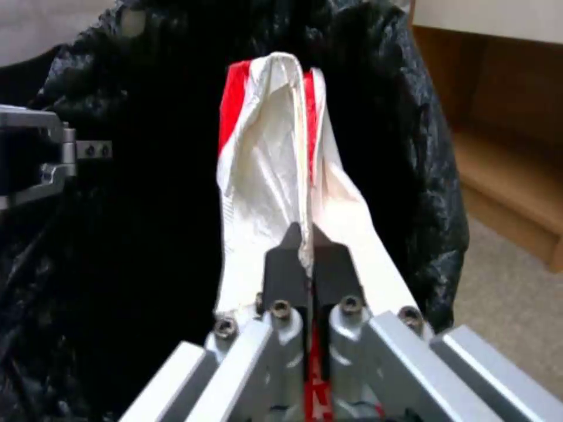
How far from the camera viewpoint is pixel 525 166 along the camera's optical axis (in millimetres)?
630

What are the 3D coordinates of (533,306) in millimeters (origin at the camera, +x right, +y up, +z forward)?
(400, -117, 456)

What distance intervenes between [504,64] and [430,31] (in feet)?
0.848

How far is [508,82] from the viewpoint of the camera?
76.0 cm

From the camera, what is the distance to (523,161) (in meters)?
0.647

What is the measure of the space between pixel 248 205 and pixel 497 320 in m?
0.474

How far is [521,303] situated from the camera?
46.0cm

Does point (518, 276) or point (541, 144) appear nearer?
point (518, 276)

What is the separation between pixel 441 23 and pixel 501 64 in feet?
1.027

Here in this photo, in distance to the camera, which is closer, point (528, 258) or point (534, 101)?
point (528, 258)

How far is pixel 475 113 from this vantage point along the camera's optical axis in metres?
0.849

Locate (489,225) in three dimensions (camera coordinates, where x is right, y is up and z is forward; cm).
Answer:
(43.4, -2.7, 59.8)

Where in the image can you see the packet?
[275,170]

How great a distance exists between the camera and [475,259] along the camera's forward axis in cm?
53.3

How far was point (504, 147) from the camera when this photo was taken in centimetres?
69.9

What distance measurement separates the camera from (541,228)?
52.2 cm

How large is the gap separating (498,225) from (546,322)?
0.184 meters
